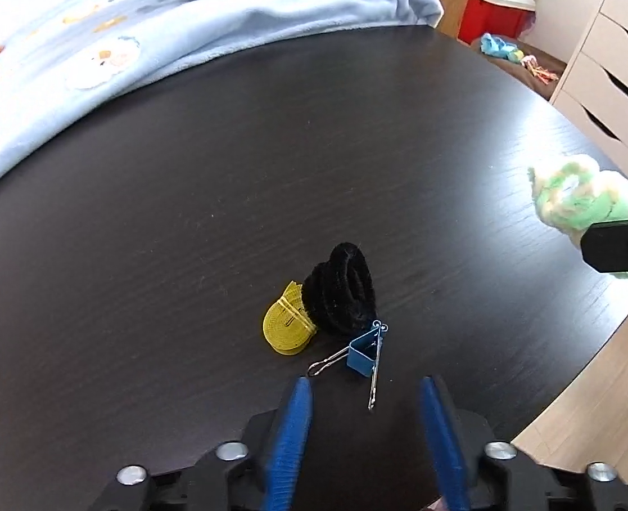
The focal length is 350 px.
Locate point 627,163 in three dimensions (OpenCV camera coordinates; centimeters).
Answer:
(83.3, -29.6, 63.4)

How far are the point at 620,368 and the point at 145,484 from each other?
2.606 feet

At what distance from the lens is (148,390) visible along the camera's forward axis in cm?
13.4

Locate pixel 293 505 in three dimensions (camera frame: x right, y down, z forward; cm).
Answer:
(-1.2, 9.4, 10.8)

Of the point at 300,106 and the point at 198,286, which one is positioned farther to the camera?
the point at 300,106

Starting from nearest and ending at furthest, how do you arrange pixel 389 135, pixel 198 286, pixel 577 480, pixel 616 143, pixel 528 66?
pixel 577 480, pixel 198 286, pixel 389 135, pixel 616 143, pixel 528 66

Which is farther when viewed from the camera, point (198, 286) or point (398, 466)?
point (198, 286)

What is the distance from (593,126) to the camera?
2.279ft

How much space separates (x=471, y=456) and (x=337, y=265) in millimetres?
82

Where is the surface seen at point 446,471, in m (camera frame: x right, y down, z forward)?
(0.032, 0.054, 0.070)

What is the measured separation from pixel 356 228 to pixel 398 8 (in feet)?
1.138

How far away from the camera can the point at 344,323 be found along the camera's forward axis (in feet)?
0.420

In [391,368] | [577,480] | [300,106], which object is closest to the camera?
[577,480]

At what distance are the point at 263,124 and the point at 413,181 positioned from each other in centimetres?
11.1

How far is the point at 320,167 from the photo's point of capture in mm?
203

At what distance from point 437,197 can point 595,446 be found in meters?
0.605

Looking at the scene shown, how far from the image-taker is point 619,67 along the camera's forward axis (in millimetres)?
526

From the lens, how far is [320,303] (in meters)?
0.129

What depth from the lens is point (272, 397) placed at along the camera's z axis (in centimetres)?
13.2

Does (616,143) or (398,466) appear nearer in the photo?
(398,466)

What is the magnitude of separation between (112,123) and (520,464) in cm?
34.2

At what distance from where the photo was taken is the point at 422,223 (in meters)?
0.179

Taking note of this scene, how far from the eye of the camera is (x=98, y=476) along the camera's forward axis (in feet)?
0.365
